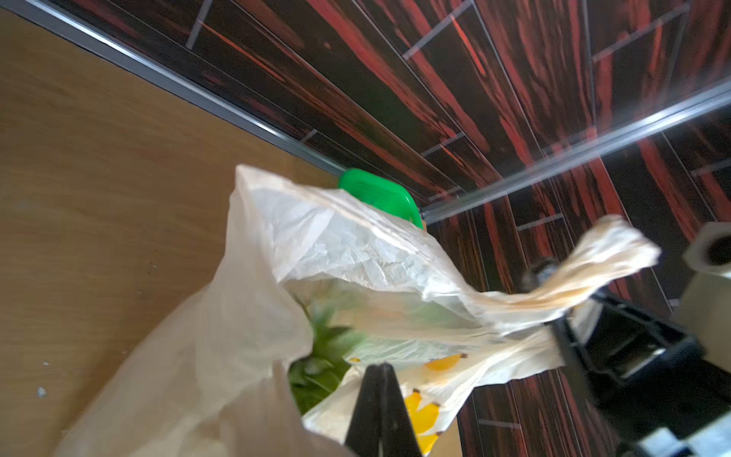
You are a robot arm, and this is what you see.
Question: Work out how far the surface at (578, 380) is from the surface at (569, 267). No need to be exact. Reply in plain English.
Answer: The distance is about 6 cm.

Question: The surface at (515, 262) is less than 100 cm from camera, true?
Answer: yes

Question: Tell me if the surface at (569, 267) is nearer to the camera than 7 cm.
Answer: no

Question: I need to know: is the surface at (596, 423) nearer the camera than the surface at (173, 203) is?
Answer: no

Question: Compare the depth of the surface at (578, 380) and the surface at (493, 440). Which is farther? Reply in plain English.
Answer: I'd go with the surface at (493, 440).

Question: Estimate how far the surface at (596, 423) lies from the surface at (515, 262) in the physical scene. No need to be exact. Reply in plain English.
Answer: It's about 35 cm.

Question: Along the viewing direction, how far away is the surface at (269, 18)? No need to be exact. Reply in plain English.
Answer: I'd estimate 33 cm.

